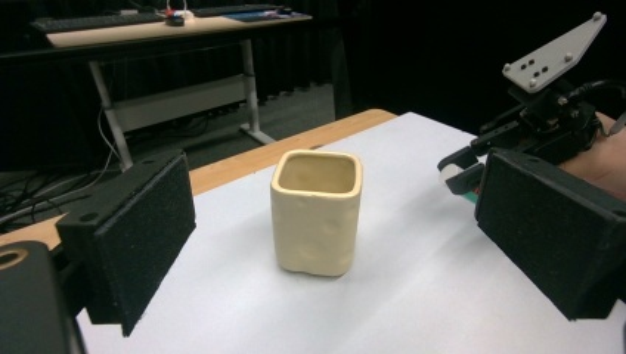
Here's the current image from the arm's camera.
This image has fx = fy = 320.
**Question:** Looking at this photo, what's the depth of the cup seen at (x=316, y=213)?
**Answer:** approx. 28.4cm

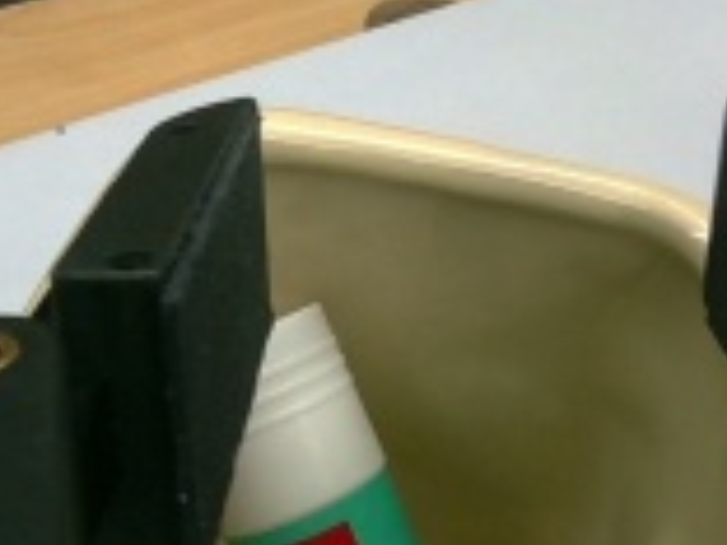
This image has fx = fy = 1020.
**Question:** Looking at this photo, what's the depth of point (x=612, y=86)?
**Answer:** approx. 33.8cm

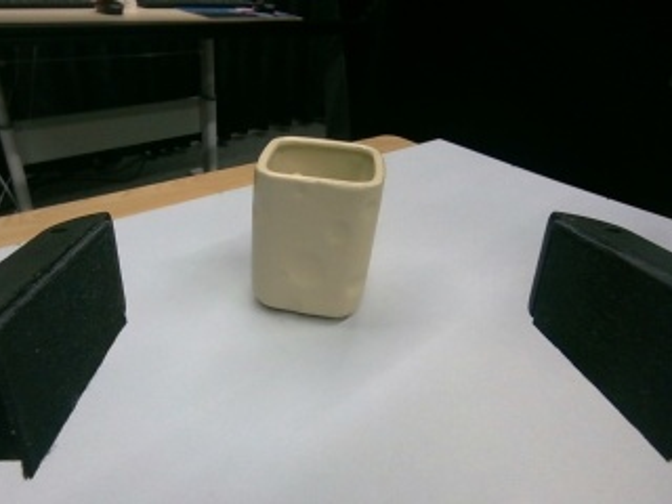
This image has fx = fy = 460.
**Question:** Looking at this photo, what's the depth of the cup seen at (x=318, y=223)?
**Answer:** approx. 28.7cm

